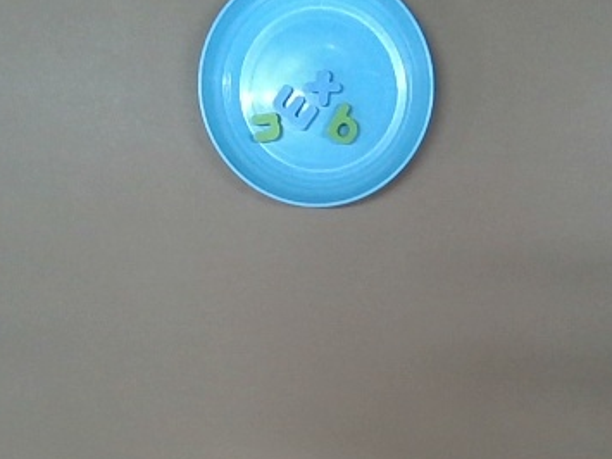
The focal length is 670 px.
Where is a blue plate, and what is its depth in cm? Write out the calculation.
Pixel: (314, 69)
Opposite edges: (199, 84), (433, 84)
Size in the image = 433 - 199 = 234 px
Actual size: about 20.0 cm
Depth = focal length * actual size / size in the image = 670 * 20.0 / 234 = 57.3 cm
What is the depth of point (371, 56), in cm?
57.4
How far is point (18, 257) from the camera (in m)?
0.617
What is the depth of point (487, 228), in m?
0.609
